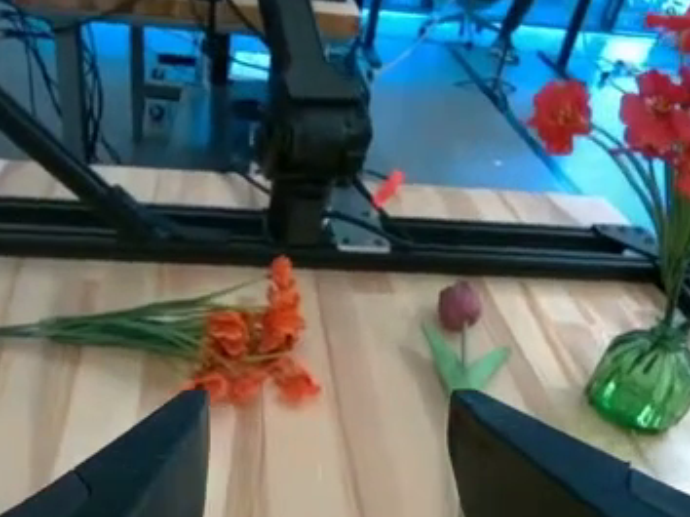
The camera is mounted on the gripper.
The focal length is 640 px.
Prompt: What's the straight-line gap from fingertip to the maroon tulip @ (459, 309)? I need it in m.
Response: About 0.432 m from the maroon tulip @ (459, 309).

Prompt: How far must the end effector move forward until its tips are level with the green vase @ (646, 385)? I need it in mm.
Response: Something like 305 mm.

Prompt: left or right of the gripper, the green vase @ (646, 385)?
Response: That's right.

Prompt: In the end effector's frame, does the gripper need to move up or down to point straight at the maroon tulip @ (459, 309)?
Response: Go down.

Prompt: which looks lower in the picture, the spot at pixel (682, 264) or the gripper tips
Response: The gripper tips are lower in the picture.

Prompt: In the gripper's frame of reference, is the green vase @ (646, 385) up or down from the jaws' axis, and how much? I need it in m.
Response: Go 0.150 m down.

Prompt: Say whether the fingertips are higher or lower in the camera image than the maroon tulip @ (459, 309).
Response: The fingertips are lower in the camera image.

